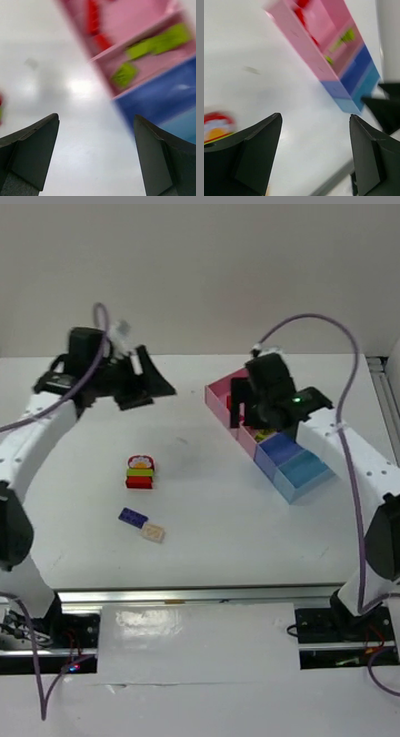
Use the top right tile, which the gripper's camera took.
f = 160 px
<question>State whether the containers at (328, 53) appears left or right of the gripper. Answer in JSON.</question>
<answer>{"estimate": "right"}</answer>
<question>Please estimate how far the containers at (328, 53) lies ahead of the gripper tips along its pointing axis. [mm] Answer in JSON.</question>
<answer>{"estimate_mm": 307}</answer>
